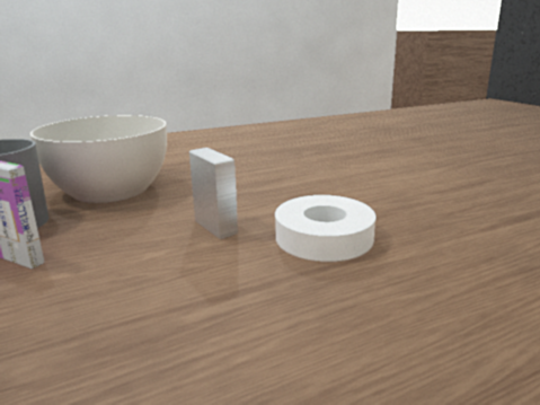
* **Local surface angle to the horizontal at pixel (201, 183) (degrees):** 90°
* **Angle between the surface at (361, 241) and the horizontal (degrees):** 90°
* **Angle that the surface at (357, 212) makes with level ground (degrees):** 0°
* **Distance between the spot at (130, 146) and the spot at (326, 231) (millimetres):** 185 mm
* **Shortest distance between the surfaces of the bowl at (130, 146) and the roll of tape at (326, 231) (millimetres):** 133 mm
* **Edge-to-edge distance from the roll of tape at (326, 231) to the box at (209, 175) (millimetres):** 29 mm
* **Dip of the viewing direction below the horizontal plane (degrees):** 22°
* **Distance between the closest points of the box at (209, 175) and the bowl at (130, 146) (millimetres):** 65 mm
